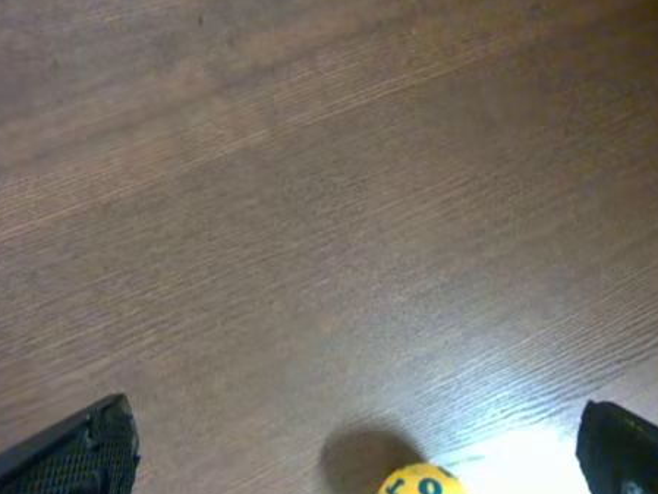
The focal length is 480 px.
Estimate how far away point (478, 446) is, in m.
0.35
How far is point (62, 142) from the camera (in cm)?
29.9
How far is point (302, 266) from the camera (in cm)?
32.9
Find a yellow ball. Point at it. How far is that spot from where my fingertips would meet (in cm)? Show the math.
Where the fingertips would meet: at (362, 422), depth ≈ 9.5 cm
Yellow ball: at (421, 490), depth ≈ 28.4 cm
Ahead = object depth − fingertip depth = 28.4 − 9.5 = 18.9 cm
Right of the fingertips ≈ 3.5 cm
Down from the fingertips ≈ 11.1 cm
Distance = √(ahead² + right² + down²) = √(18.9² + 3.5² + 11.1²) = 22.2 cm
